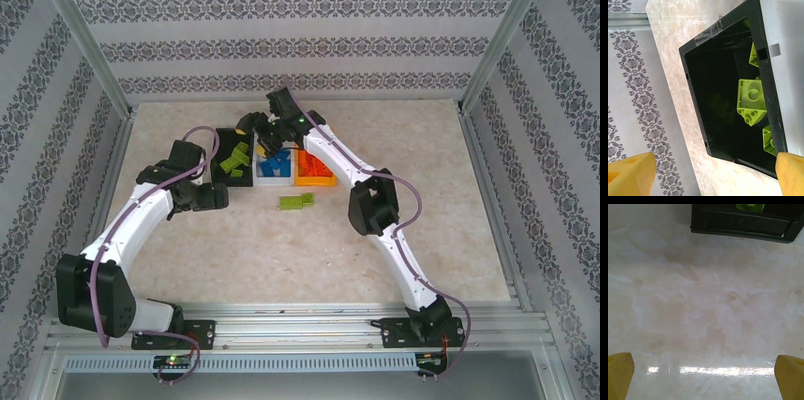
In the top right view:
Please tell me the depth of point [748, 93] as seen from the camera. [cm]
Approx. 18.1 cm.
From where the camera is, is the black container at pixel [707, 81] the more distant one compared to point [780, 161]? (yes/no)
Yes.
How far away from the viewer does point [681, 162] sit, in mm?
Approx. 591 mm.
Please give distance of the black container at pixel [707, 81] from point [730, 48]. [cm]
Approx. 6.0 cm.
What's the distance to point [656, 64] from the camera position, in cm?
Approx. 55.6 cm.
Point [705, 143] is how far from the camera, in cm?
Approx. 20.8 cm.
